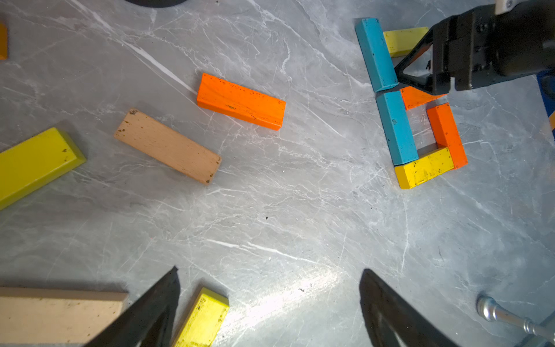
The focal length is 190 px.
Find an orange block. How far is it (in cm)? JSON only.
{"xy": [222, 97], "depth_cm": 19.3}
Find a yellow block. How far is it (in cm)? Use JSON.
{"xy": [421, 170], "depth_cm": 25.3}
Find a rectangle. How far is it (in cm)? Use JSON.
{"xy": [143, 133], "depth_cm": 17.1}
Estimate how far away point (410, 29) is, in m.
0.277
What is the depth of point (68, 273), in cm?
16.0
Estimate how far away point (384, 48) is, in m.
0.259
